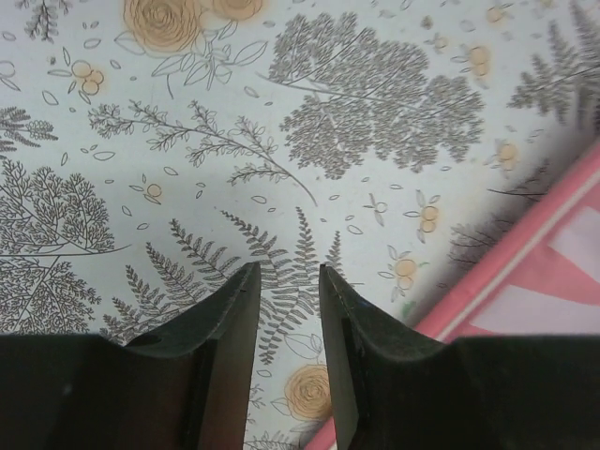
### Depth to pixel <392, 308>, please. (Unit: millimetres) Format: JSON
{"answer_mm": 232}

### Checking: how far is pixel <175, 160> from my camera right now (millimetres)? Format: JSON
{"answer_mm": 203}

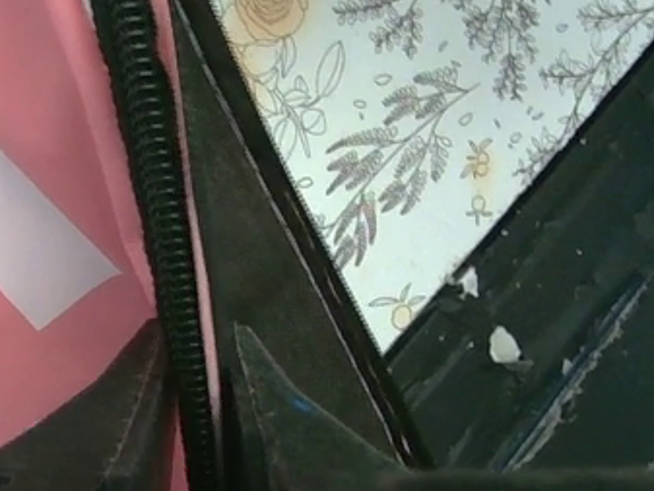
### Depth to pixel <340, 449>, please. (Unit: millimetres) Format: JSON
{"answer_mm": 88}

### Checking: how far is pixel <90, 412> from my camera right now (millimetres)? Format: JSON
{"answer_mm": 94}

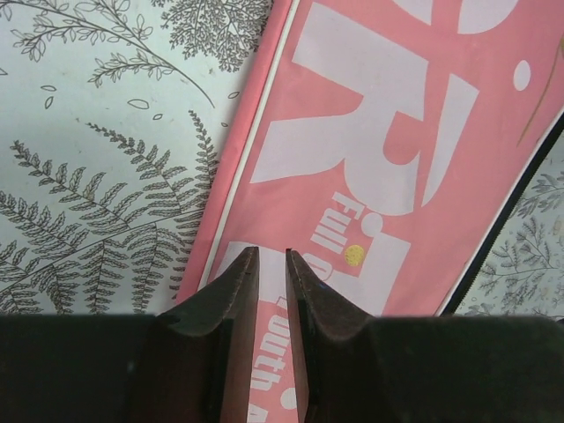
### Depth to pixel <240, 39>, please. (Unit: millimetres) Format: JSON
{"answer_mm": 161}

### Checking: how far is pixel <425, 213> from my camera right now (millimetres)? Format: JSON
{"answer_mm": 196}

